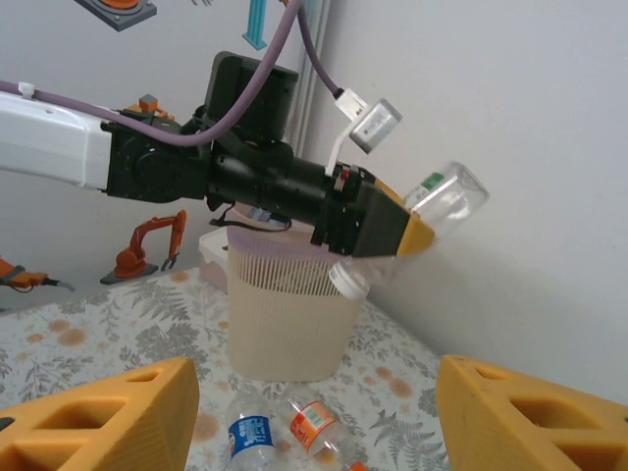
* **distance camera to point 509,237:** 26 inches.
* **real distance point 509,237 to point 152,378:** 28 inches.
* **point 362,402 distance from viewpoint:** 25 inches.
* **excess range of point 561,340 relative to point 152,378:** 22 inches.
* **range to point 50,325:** 26 inches.
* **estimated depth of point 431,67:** 29 inches.
